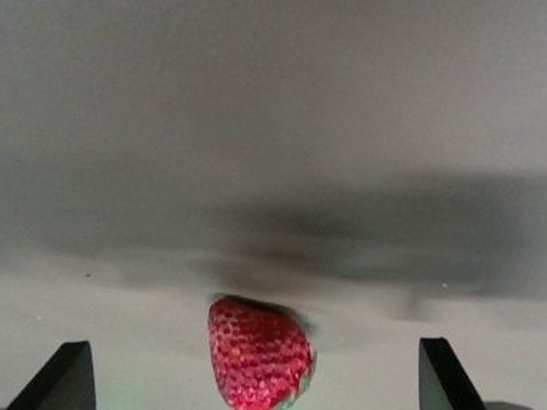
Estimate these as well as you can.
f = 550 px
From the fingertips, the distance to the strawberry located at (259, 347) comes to 0.2 cm.
